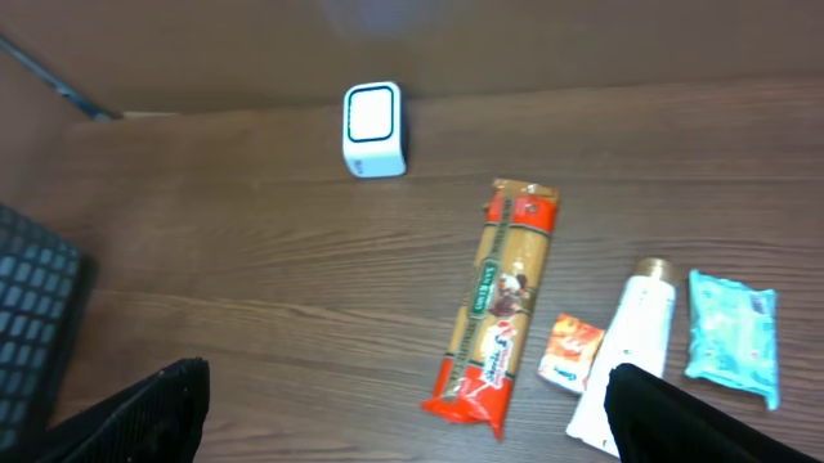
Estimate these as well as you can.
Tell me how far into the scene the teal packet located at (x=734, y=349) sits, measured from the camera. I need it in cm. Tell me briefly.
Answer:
Somewhere near 42 cm.
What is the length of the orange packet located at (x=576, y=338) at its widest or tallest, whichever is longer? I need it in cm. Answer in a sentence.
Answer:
I'd guess 7 cm.
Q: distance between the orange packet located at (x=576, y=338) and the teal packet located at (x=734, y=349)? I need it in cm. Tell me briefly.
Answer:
Looks like 15 cm.
